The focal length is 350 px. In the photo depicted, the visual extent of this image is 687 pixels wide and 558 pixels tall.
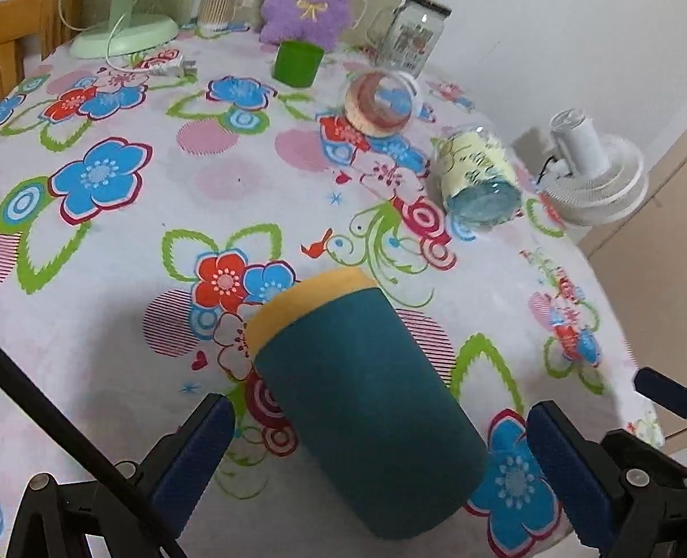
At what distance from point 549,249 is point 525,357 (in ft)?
0.519

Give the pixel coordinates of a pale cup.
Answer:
(382, 102)

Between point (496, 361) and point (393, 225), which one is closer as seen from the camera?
point (496, 361)

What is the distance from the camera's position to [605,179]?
0.608m

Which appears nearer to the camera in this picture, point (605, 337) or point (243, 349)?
point (243, 349)

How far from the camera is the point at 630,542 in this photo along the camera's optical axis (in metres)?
0.034

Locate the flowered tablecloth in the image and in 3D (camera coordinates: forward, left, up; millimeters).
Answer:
(107, 253), at (177, 144, 17)

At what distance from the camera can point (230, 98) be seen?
310 mm

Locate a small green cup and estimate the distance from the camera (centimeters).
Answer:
(298, 62), 33.5 centimeters

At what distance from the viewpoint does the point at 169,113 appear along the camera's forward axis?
0.270 meters

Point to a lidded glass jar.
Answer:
[416, 40]

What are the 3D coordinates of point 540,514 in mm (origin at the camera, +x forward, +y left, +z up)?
(155, -119, -147)

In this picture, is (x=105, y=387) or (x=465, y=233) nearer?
(x=105, y=387)

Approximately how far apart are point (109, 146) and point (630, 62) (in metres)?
1.103

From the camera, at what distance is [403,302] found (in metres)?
0.223

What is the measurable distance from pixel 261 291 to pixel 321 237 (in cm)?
6.1

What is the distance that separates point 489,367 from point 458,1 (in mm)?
659

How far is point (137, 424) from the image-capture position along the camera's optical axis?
5.24 inches

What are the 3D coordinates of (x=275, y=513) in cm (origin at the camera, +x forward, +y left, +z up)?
(13.0, 3.3, -10.4)

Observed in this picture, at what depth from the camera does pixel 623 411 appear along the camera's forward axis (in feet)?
0.750

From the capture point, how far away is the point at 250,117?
0.974ft
